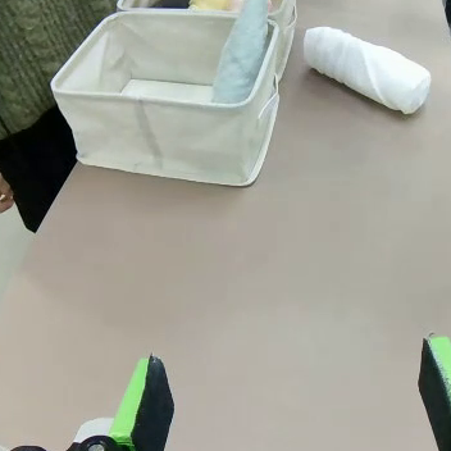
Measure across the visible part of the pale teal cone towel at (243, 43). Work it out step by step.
Real size ≈ 5.3 cm
Edges: (228, 38), (265, 50)
Size in the image = sqrt((265 - 228)^2 + (50 - 38)^2) = 39 px
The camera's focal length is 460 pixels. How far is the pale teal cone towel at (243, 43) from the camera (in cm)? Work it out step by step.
Depth = focal length * real size / size in the image = 460 * 5.3 / 39 = 62.5 cm
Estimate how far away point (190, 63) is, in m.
0.737
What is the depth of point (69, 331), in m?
0.515
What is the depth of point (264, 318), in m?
0.523
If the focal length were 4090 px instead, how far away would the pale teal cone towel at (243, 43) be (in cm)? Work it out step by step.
Depth = focal length * real size / size in the image = 4090 * 5.3 / 39 = 555.8 cm
